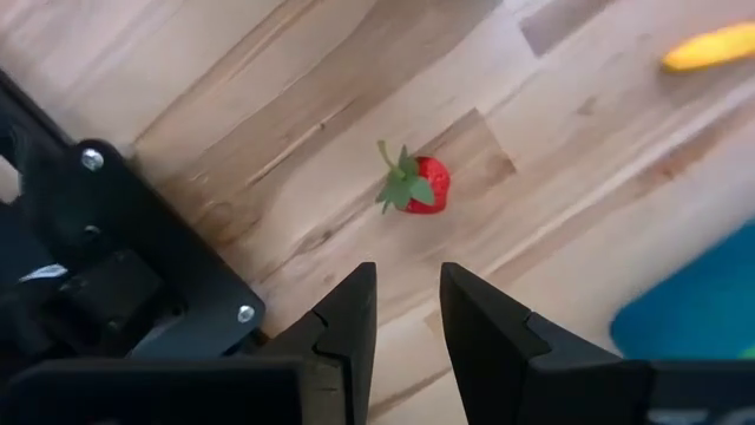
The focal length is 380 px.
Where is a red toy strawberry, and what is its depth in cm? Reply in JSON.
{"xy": [418, 181], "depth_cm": 18.4}
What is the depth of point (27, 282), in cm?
17.8
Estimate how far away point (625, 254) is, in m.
0.232
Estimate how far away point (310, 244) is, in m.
0.221
